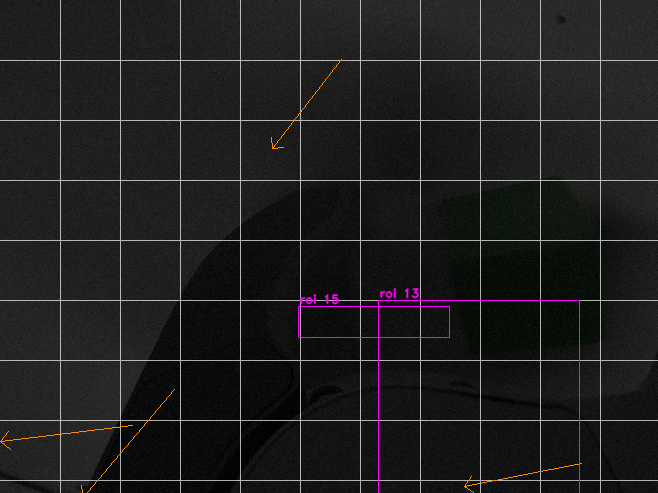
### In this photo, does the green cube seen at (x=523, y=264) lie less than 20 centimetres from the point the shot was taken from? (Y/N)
Y

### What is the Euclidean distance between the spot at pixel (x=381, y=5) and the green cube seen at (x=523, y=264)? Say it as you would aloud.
nine centimetres

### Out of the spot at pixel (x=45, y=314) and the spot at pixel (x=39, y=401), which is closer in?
the spot at pixel (x=45, y=314)

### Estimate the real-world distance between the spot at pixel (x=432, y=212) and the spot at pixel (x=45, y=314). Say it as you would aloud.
twenty centimetres

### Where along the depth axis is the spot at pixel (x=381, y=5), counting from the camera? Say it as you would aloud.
thirteen centimetres

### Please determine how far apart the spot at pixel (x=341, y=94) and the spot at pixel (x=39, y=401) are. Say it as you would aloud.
twenty-seven centimetres

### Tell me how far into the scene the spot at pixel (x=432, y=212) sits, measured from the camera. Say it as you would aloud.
seventeen centimetres

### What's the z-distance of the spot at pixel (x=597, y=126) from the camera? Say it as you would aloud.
fourteen centimetres

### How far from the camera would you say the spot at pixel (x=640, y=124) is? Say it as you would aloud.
fourteen centimetres

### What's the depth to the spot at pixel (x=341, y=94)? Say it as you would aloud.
fifteen centimetres

